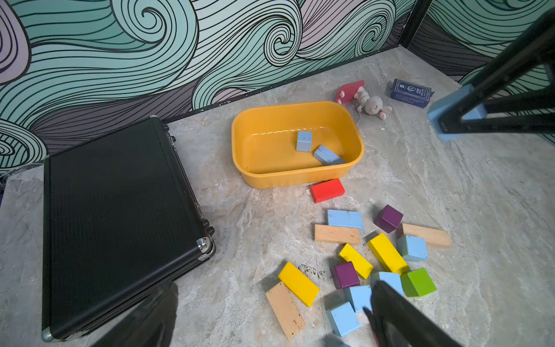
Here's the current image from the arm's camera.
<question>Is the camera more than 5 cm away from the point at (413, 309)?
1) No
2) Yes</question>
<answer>2) Yes</answer>
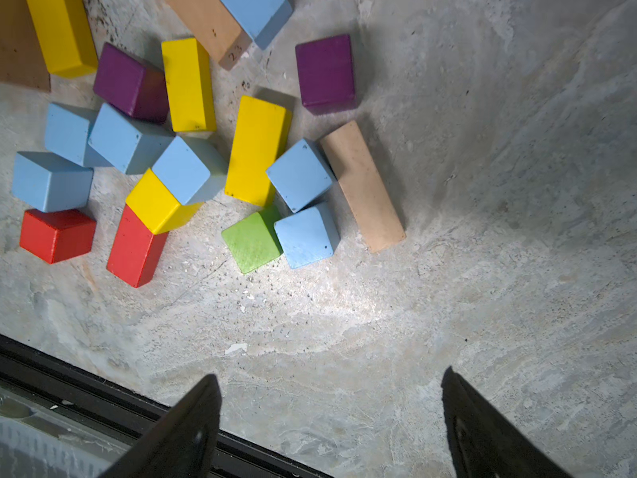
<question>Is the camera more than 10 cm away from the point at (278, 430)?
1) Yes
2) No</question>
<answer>1) Yes</answer>
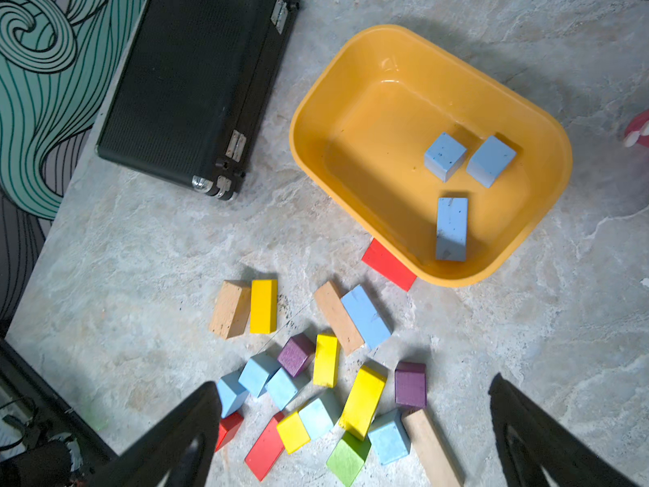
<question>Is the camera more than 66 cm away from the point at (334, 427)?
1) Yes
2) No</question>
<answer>2) No</answer>
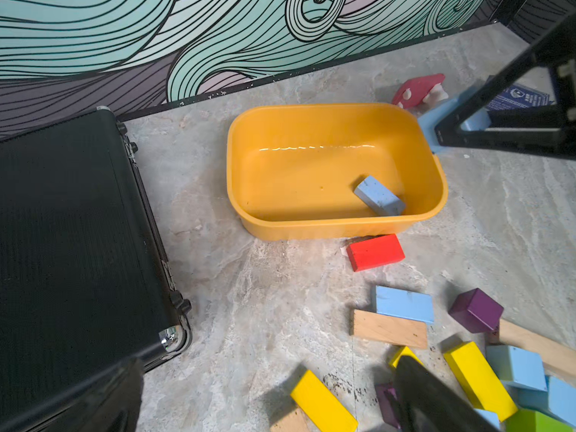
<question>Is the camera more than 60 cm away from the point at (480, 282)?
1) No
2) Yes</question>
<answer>1) No</answer>
